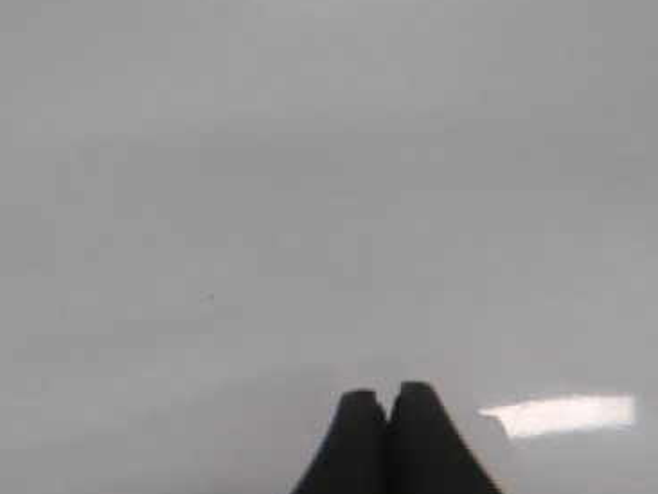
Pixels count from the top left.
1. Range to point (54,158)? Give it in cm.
Approx. 16.9 cm.
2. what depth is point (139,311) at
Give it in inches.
Approx. 6.5 in.
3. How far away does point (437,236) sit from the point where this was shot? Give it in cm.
Approx. 16.1 cm.
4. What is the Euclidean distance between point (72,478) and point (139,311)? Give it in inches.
Approx. 1.2 in.
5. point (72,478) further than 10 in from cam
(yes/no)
No.
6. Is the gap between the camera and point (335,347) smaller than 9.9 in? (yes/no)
Yes.
